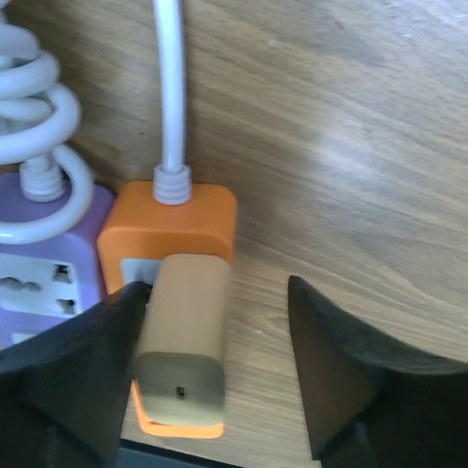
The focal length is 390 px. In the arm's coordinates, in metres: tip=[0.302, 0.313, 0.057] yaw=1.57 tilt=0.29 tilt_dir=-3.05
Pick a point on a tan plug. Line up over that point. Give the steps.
Tan plug: at (189, 331)
Where the gripper would land: (215, 286)
Error right in the image: about -0.005 m
Error up in the image: about 0.014 m, after correcting for the viewing angle (in raw pixels, the point is below the landing spot)
Image right, in the arm's axes = (cos(yaw), sin(yaw)) = (cos(1.57), sin(1.57)) = (0.001, 1.000)
Image up, in the arm's axes = (-sin(yaw), cos(yaw)) = (-1.000, 0.001)
Move = error right * image right + error up * image up = -0.005 * (0.001, 1.000) + 0.014 * (-1.000, 0.001) = (-0.014, -0.005) m
New position = tip + move = (0.302, 0.313) + (-0.014, -0.005) = (0.288, 0.308) m
Distance to move = sqrt((-0.014)^2 + (-0.005)^2) = 0.015 m
Lined up before the move (within 0.02 m)? 0.015 < 0.02, so yes
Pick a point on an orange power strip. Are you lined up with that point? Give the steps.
Orange power strip: at (170, 222)
Where the gripper would land: (215, 286)
Error right in the image: about -0.015 m
Error up in the image: about 0.027 m
Image right, in the arm's axes = (cos(yaw), sin(yaw)) = (cos(1.57), sin(1.57)) = (0.001, 1.000)
Image up, in the arm's axes = (-sin(yaw), cos(yaw)) = (-1.000, 0.001)
Move = error right * image right + error up * image up = -0.015 * (0.001, 1.000) + 0.027 * (-1.000, 0.001) = (-0.027, -0.015) m
New position = tip + move = (0.302, 0.313) + (-0.027, -0.015) = (0.275, 0.298) m
Distance to move = sqrt((-0.027)^2 + (-0.015)^2) = 0.031 m
Lined up (within 0.02 m)? 0.031 >= 0.02, so no
